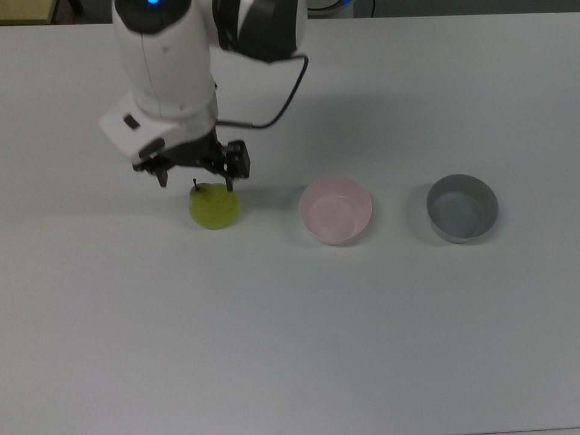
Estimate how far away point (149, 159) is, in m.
0.744
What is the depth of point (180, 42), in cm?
50.3
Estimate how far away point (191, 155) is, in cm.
66.6
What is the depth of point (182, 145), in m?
0.645
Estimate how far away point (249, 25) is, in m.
0.564
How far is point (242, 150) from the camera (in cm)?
72.7
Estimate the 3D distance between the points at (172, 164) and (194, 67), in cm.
21.5
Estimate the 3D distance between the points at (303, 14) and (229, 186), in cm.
29.6
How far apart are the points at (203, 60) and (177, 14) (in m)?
0.060
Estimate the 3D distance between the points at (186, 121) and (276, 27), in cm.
14.3
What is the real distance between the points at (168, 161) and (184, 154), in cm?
6.8
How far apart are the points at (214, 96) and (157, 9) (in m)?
0.140
